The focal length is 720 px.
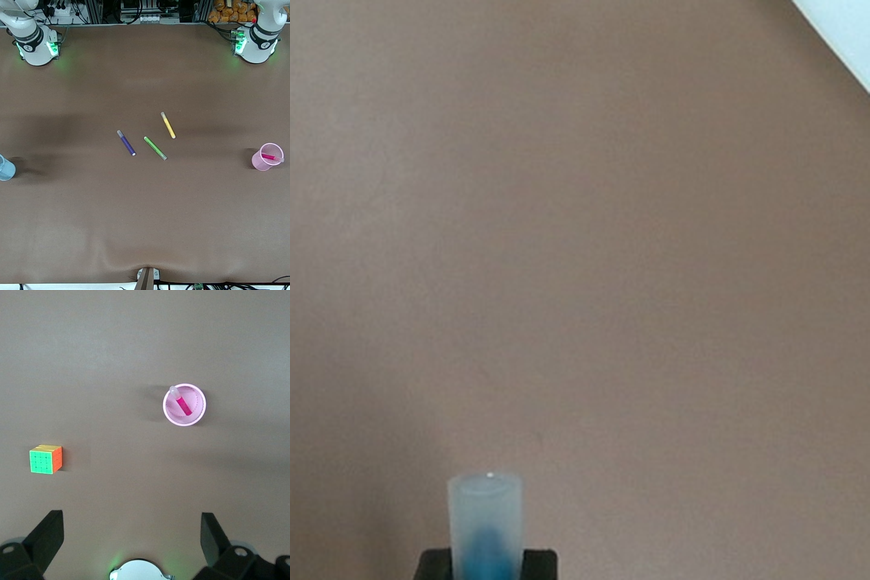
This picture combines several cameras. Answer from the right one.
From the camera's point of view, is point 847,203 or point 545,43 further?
point 545,43

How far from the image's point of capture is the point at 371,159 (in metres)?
0.45

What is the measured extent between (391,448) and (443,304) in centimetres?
8.9

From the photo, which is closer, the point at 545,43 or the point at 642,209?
the point at 642,209

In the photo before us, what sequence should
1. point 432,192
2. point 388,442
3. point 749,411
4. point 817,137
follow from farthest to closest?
point 817,137, point 432,192, point 749,411, point 388,442

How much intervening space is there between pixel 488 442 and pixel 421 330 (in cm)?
7.7

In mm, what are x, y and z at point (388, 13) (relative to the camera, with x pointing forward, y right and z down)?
(506, -136, -195)

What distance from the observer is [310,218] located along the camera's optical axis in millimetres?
431

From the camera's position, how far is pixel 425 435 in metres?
0.38

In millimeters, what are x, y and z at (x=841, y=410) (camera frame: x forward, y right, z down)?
(406, 146, 68)

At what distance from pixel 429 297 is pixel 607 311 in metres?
0.10

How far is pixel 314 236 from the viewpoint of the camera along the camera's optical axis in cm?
42.6

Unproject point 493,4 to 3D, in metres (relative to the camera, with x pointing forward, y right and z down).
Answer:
(0.517, -0.063, -0.204)

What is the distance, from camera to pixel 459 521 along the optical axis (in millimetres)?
137

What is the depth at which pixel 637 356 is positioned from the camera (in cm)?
41.0

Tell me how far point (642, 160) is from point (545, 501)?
0.740 ft

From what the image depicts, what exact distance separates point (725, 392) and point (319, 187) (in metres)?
0.28

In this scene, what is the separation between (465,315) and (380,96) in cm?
17.0

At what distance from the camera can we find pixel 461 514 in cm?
13.7

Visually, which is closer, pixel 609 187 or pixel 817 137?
pixel 609 187

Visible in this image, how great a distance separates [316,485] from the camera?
363 millimetres

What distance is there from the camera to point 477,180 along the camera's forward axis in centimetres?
45.2

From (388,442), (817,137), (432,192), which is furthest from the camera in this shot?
(817,137)
